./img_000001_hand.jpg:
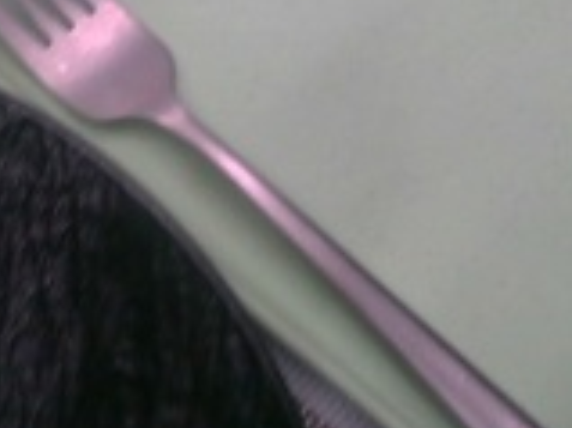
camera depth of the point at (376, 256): 0.157 m
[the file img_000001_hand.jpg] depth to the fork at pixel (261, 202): 0.156 m
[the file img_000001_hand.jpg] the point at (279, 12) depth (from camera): 0.171 m
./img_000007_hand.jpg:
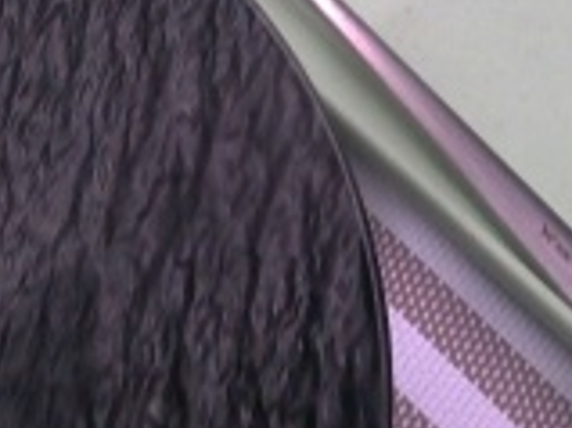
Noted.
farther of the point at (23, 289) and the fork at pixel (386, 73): The fork at pixel (386, 73)
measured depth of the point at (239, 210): 0.134 m
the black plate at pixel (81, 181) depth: 0.134 m
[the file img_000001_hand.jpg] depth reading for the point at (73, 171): 0.133 m
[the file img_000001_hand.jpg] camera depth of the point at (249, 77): 0.165 m
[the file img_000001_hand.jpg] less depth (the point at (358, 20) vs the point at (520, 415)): The point at (520, 415)
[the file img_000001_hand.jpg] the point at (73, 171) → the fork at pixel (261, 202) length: 0.039 m
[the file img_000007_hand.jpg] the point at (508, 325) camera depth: 0.156 m
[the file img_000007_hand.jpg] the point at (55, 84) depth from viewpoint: 0.137 m
